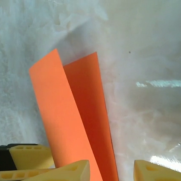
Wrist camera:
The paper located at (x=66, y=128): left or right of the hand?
Left

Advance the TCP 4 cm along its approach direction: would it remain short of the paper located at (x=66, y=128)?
Yes

